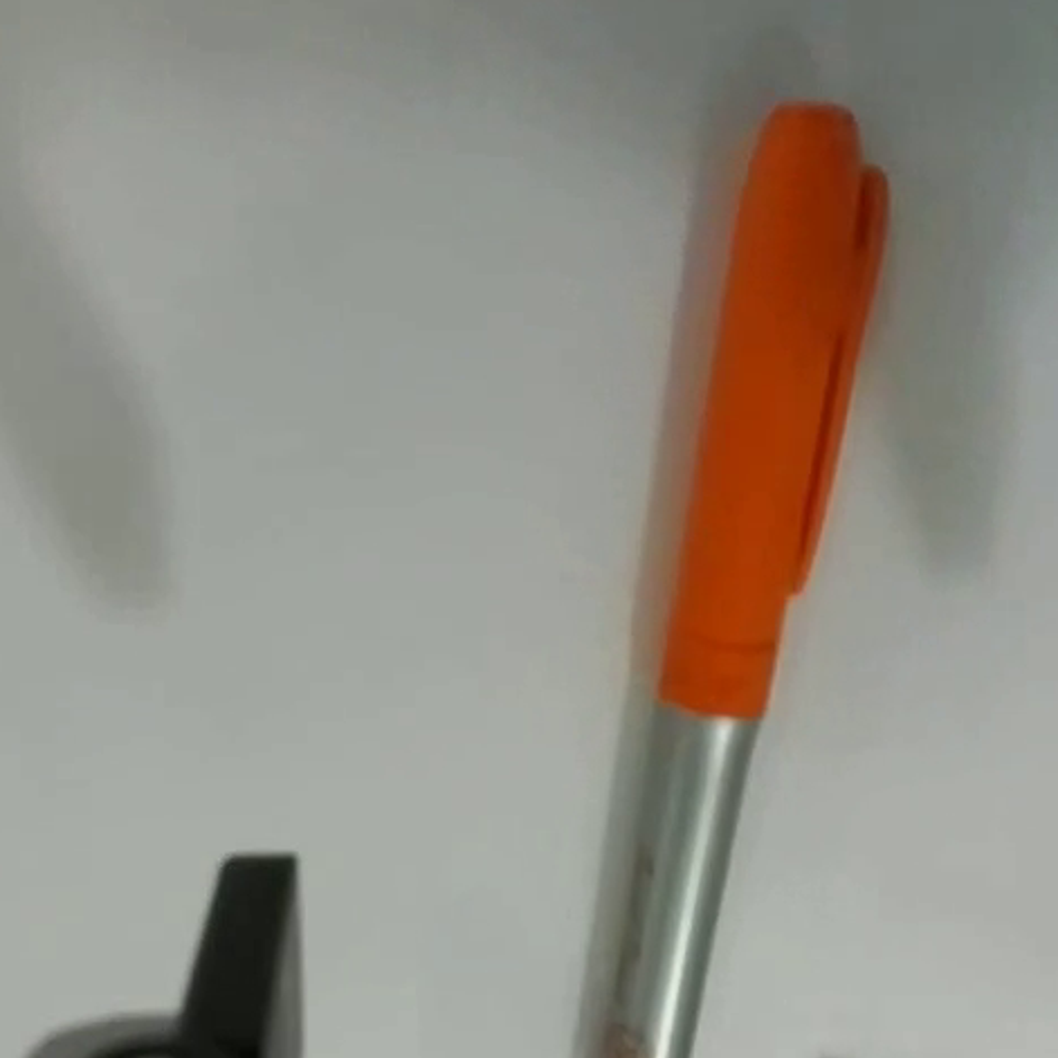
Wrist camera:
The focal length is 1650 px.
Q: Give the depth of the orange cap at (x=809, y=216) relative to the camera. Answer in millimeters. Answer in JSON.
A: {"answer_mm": 168}
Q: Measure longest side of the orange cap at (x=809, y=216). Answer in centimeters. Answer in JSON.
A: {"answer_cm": 6.5}
